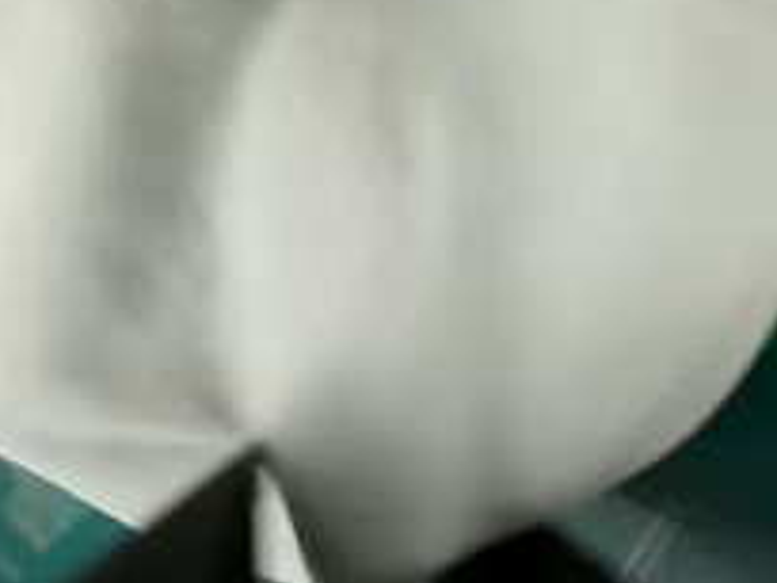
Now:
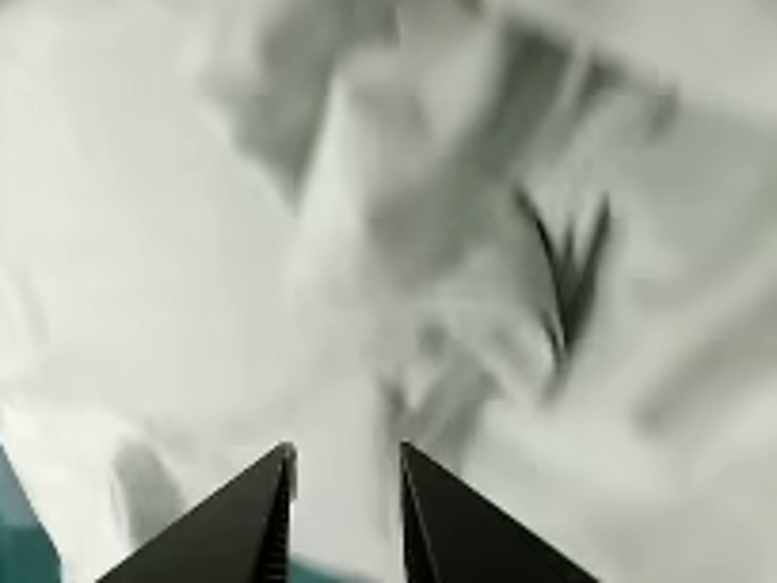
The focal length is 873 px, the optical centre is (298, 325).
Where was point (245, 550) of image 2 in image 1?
on the gripper
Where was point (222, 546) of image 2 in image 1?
on the gripper
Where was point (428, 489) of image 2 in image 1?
on the gripper
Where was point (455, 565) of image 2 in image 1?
on the gripper
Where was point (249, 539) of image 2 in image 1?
on the gripper
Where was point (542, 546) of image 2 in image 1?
on the gripper
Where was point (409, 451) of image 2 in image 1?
on the gripper
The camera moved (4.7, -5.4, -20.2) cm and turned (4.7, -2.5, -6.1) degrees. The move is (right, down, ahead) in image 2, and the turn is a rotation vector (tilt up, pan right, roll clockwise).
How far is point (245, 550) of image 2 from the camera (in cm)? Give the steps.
In image 1: it moves with the camera, so can't triangulate
Depth by eye ≈ 15.0 cm
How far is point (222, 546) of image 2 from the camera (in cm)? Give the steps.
In image 1: it moves with the camera, so can't triangulate
Depth by eye ≈ 14.4 cm
